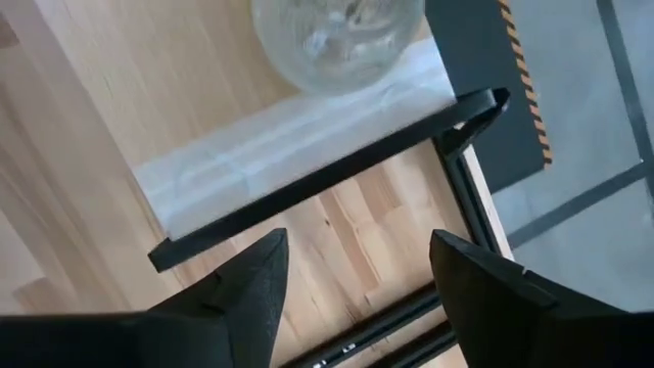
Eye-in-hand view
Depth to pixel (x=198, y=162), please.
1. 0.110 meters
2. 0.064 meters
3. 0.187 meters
3.
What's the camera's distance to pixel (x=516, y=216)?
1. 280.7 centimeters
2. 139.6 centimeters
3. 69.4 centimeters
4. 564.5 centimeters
2.
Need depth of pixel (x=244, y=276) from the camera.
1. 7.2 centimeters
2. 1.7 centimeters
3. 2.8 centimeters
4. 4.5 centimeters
1.
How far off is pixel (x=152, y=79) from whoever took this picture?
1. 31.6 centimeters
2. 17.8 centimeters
2.
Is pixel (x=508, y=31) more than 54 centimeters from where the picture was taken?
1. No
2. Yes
2.
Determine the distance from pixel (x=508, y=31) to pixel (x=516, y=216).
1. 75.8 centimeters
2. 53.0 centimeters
1.
